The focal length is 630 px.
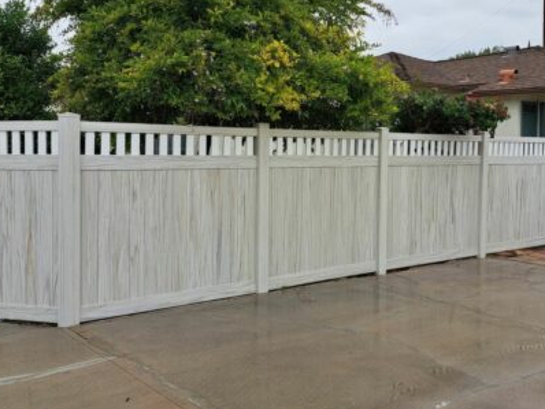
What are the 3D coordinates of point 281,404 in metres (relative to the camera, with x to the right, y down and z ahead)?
(0.06, 1.23, 3.96)

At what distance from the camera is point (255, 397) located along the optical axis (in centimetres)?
408

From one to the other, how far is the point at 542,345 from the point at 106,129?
418 centimetres

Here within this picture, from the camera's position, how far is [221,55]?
617 cm

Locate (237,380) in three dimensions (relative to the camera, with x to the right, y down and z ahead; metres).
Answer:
(-0.23, 1.19, 4.37)

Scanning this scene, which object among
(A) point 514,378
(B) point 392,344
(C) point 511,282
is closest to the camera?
(A) point 514,378

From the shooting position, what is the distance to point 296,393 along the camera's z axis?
163 inches

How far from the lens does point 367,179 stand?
301 inches

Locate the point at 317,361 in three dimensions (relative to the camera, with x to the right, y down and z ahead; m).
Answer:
(0.34, 1.17, 4.74)

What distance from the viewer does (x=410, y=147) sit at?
26.6 feet

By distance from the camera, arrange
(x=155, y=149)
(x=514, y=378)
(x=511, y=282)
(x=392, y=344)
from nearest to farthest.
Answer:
(x=514, y=378)
(x=392, y=344)
(x=155, y=149)
(x=511, y=282)

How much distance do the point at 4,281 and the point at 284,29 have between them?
364cm

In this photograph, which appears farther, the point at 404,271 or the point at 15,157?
the point at 404,271

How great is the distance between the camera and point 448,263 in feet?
28.4

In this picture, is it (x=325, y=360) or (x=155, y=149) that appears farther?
(x=155, y=149)

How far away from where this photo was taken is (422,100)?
8598 millimetres

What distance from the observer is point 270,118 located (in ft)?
21.7

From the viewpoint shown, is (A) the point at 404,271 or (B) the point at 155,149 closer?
(B) the point at 155,149

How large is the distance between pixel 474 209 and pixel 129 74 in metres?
5.37

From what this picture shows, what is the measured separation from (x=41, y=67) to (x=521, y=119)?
9581 millimetres

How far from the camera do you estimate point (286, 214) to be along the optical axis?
22.9 ft

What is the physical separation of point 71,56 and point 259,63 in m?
2.75

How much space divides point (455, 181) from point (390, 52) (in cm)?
728
